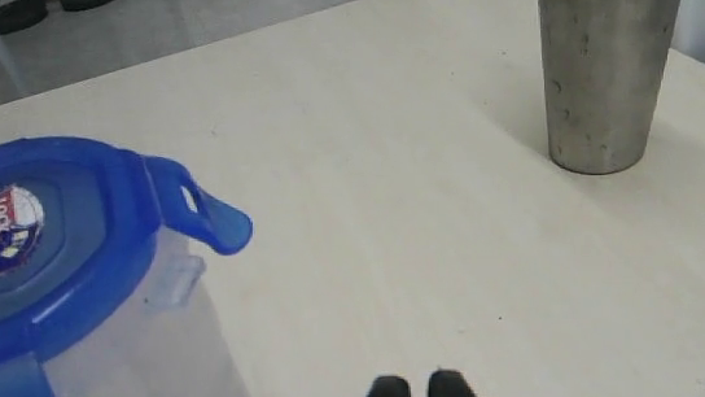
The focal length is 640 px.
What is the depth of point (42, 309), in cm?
12.1
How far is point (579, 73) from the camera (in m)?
0.381
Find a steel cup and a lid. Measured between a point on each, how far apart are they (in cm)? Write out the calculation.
Steel cup: at (604, 72), depth: about 37.5 cm
Lid: at (58, 266), depth: about 12.9 cm
Difference in the image plane: about 22.2 cm
Depth difference = 37.5 - 12.9 = 24.6 cm
Straight-line distance = sqrt(difference in the image plane^2 + depth difference^2) = sqrt(22.2^2 + 24.6^2) = 33.1 cm
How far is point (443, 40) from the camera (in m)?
0.619
